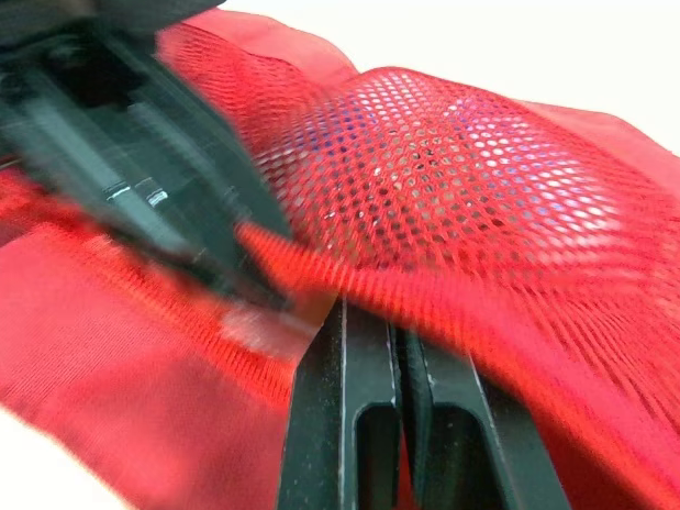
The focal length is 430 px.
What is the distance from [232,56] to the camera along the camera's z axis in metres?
0.153

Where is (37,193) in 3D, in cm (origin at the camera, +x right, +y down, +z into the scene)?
(-7.0, -1.4, 9.9)

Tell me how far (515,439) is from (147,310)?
3.42 inches

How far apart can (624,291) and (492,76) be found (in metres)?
0.152

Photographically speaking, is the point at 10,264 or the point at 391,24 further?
the point at 391,24

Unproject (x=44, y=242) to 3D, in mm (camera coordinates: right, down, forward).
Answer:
(-77, -3, 110)

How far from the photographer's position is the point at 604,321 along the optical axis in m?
0.090

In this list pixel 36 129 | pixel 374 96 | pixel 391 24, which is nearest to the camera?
pixel 36 129

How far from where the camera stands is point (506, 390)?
0.202ft

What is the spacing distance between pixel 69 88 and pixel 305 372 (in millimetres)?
78

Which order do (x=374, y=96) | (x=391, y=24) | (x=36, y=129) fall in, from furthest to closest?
(x=391, y=24) → (x=374, y=96) → (x=36, y=129)

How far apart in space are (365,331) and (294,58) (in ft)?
0.428

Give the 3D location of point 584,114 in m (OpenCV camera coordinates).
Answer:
(0.086, -0.049, 0.149)

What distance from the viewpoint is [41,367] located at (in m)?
0.099

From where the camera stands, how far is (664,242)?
113 millimetres

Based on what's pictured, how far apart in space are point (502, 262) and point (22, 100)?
0.101 metres

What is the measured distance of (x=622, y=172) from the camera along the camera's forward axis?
0.123 meters

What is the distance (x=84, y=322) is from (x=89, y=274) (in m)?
0.013

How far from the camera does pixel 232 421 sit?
0.101m

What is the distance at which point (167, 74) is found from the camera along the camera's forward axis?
9.5 cm

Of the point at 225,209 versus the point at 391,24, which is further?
the point at 391,24

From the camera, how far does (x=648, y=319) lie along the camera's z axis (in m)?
0.097
